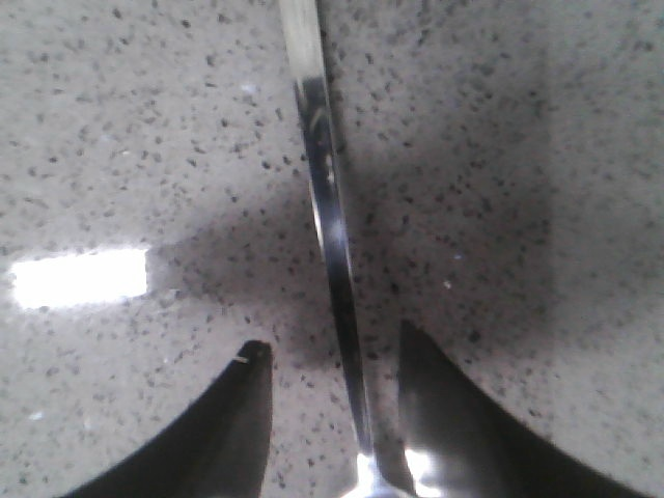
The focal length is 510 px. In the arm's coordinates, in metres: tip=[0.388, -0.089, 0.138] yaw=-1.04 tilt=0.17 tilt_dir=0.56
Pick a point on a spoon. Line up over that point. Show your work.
Spoon: pixel (296, 35)
Going straight down, the gripper lands at: (341, 332)
Gap right in the image ≈ -0.009 m
Gap up in the image ≈ 0.078 m
Image right, in the arm's axes = (cos(yaw), sin(yaw)) = (cos(-1.04), sin(-1.04)) = (0.506, -0.862)
Image up, in the arm's axes = (-sin(yaw), cos(yaw)) = (0.862, 0.506)
Move = gap right · image right + gap up · image up = -0.009 · (0.506, -0.862) + 0.078 · (0.862, 0.506) = (0.063, 0.047) m
Goal = tip + move = (0.388, -0.089) + (0.063, 0.047) = (0.451, -0.042) m
Length of the move = √(0.063² + 0.047²) = 0.079 m
Lined up already (within 0.02 m)? 0.079 ≥ 0.02, so no
